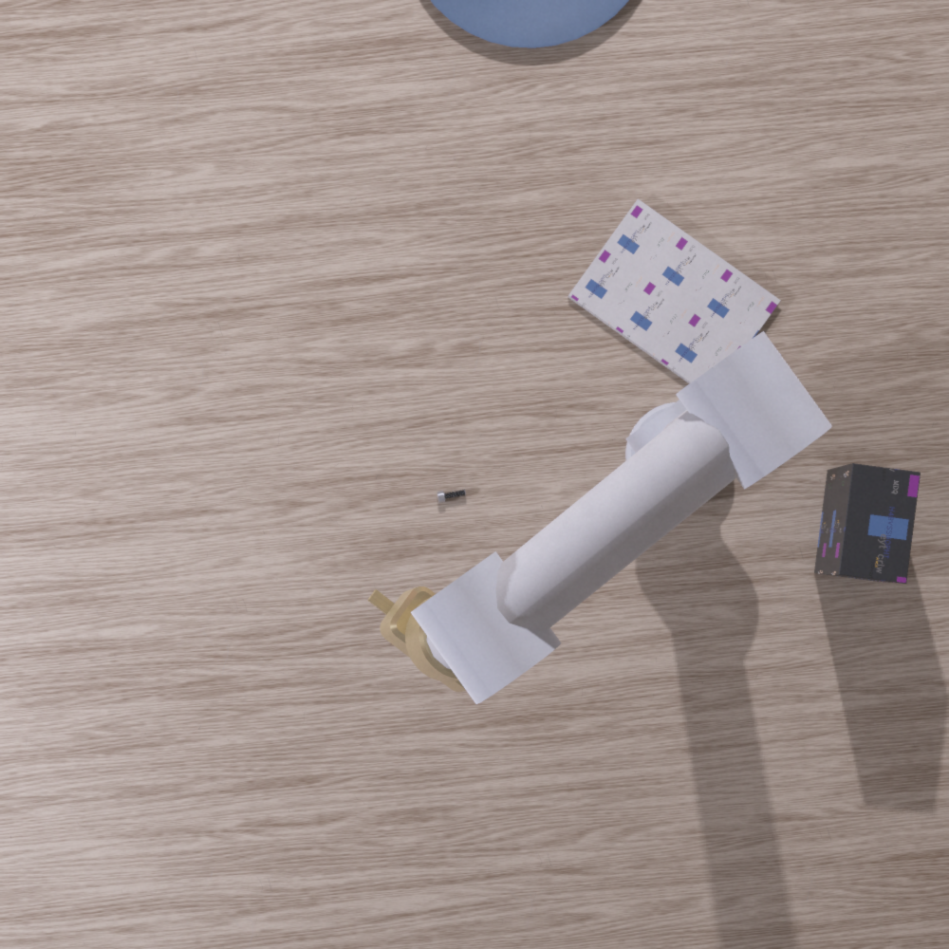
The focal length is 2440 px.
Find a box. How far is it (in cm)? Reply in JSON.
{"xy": [867, 523], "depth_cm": 227.1}
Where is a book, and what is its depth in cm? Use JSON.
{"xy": [672, 294], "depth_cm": 245.4}
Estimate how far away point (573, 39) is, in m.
2.46
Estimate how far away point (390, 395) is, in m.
2.46
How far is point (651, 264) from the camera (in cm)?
245.5
